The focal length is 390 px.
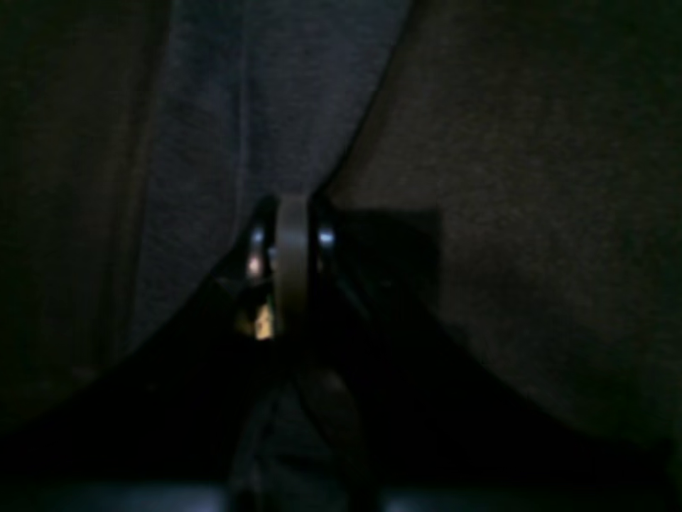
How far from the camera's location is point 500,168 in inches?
4.62

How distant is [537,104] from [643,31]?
31 mm

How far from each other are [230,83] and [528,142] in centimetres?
9.0

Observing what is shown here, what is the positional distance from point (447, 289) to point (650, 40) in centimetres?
8.5

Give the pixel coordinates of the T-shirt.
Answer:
(264,100)

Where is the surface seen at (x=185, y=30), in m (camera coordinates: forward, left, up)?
(0.119, 0.049, 0.072)

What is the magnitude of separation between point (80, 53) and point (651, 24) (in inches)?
6.67

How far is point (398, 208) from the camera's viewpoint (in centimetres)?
12.1

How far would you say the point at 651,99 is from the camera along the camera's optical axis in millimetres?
113

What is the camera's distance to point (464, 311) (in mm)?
123

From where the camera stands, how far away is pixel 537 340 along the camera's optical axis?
12.2 centimetres

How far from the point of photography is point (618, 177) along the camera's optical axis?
0.380 feet

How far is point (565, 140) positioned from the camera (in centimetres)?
11.6

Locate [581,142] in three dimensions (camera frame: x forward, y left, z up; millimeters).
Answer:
(115, -66, 32)

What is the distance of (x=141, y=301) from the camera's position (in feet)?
0.43
